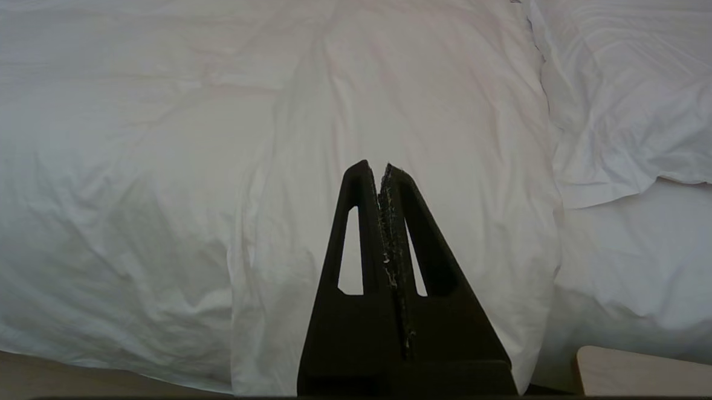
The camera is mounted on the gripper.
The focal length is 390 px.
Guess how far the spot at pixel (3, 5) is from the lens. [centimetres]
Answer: Looks like 93.8 centimetres.
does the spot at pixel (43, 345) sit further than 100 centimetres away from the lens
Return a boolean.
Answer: False
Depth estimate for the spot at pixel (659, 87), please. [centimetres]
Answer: Roughly 47.0 centimetres.
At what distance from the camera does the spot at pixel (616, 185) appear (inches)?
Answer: Close to 17.8 inches.
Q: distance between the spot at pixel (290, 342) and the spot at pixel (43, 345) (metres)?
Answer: It's about 0.545 metres.
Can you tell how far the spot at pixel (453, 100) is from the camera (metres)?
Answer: Estimated at 0.524 metres.
